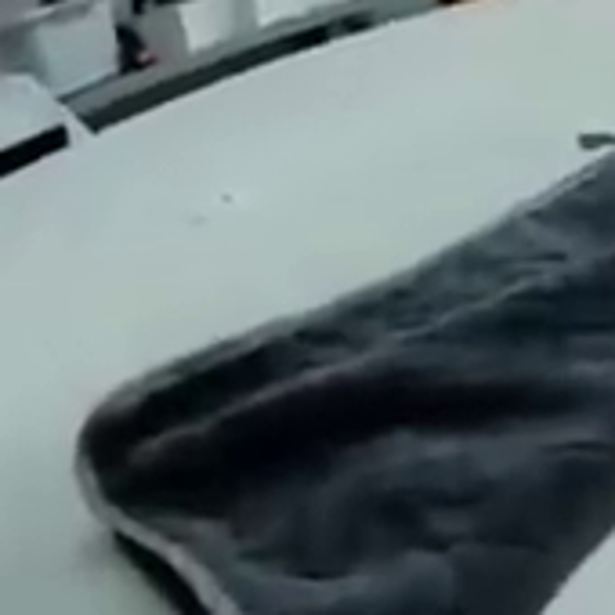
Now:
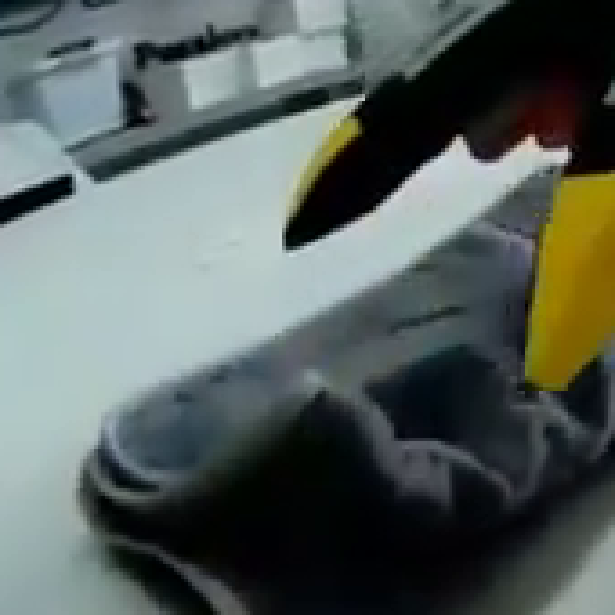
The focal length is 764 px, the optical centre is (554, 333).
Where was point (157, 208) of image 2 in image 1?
[154, 158]
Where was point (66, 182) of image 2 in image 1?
[60, 134]
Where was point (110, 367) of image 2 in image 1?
[101, 334]
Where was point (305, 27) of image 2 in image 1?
out of view
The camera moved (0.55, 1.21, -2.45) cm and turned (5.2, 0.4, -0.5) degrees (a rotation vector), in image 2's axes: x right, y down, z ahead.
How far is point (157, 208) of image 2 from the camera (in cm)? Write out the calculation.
Same point in image 1: (154, 158)
Lens distortion: too large to triangulate
Depth by eye ≈ 75.4 cm
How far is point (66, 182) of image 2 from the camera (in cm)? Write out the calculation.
Same point in image 1: (60, 134)
Lens distortion: too large to triangulate
Depth by eye ≈ 99.7 cm
